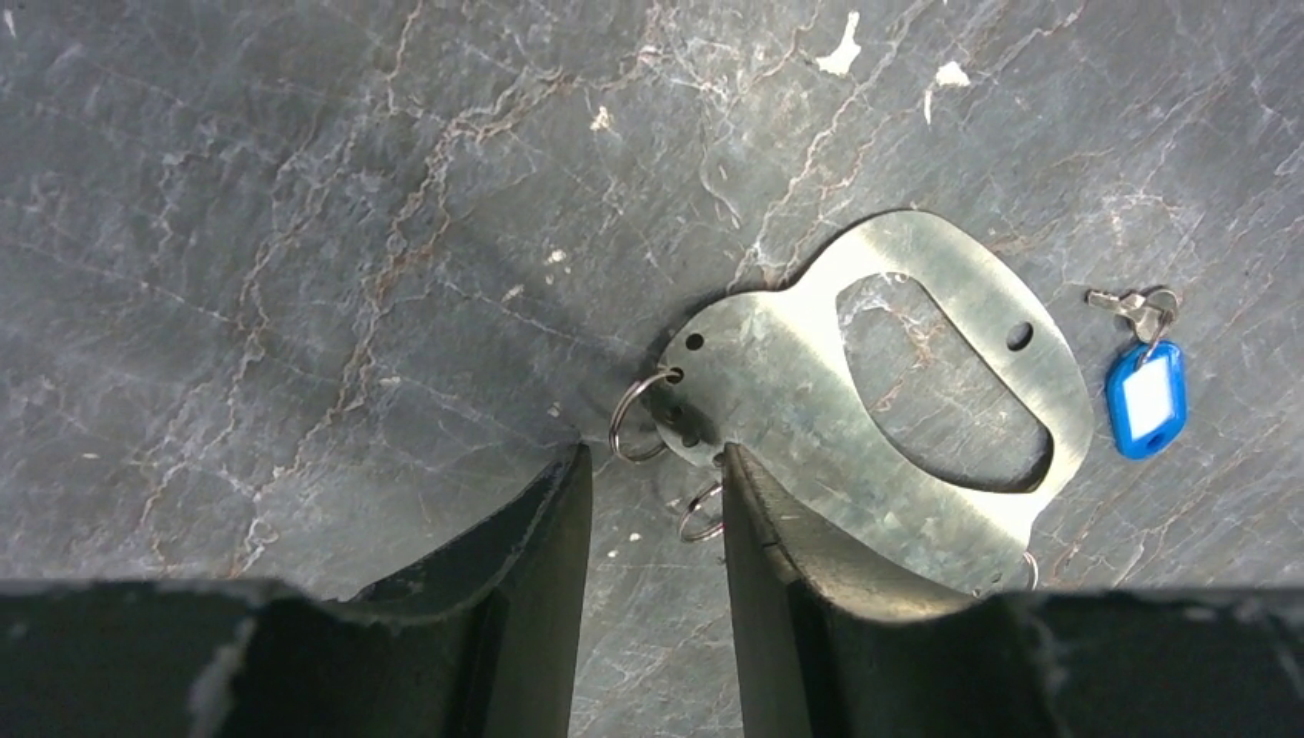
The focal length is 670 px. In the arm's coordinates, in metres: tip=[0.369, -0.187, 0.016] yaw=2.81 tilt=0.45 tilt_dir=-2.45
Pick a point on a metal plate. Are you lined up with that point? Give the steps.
Metal plate: at (763, 395)
Spot straight below the gripper: (648, 441)
Offset right in the picture: about 0.027 m
Offset up in the picture: about 0.009 m
Picture right, in the arm's axes = (cos(yaw), sin(yaw)) = (cos(2.81), sin(2.81)) = (-0.946, 0.326)
Picture up, in the arm's axes = (-sin(yaw), cos(yaw)) = (-0.326, -0.946)
Move = offset right * picture right + offset up * picture up = 0.027 * (-0.946, 0.326) + 0.009 * (-0.326, -0.946) = (-0.028, 0.000) m
Target = tip + move = (0.369, -0.187) + (-0.028, 0.000) = (0.341, -0.187) m
Distance to move = sqrt((-0.028)^2 + 0.000^2) = 0.028 m
Lined up (within 0.02 m)? 0.028 >= 0.02, so no
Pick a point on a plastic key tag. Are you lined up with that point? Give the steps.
Plastic key tag: at (1143, 388)
Spot straight below the gripper: (648, 441)
Offset right in the picture: about 0.145 m
Offset up in the picture: about -0.007 m (measured parallel to the ground, though from here the point appears above the landing spot)
Picture right, in the arm's axes = (cos(yaw), sin(yaw)) = (cos(2.81), sin(2.81)) = (-0.946, 0.326)
Picture up, in the arm's axes = (-sin(yaw), cos(yaw)) = (-0.326, -0.946)
Move = offset right * picture right + offset up * picture up = 0.145 * (-0.946, 0.326) + (-0.007) * (-0.326, -0.946) = (-0.135, 0.054) m
Target = tip + move = (0.369, -0.187) + (-0.135, 0.054) = (0.234, -0.133) m
Distance to move = sqrt((-0.135)^2 + 0.054^2) = 0.145 m
Lined up (within 0.02 m)? 0.145 >= 0.02, so no
